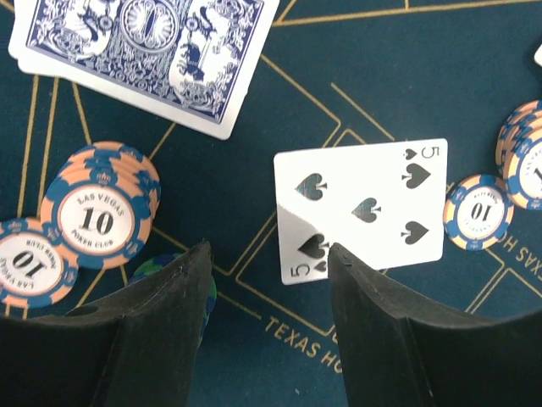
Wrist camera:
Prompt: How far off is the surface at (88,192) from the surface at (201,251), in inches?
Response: 1.9 in

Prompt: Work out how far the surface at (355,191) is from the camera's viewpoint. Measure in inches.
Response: 6.3 in

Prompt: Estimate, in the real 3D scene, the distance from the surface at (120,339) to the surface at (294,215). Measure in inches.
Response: 4.1 in

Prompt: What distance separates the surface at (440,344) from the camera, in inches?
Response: 2.0 in

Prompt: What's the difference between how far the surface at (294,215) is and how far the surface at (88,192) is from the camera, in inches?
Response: 1.3 in

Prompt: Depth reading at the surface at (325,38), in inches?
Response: 5.6 in

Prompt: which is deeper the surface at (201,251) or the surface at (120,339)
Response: the surface at (201,251)

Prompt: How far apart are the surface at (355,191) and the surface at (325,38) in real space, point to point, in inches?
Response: 2.7 in

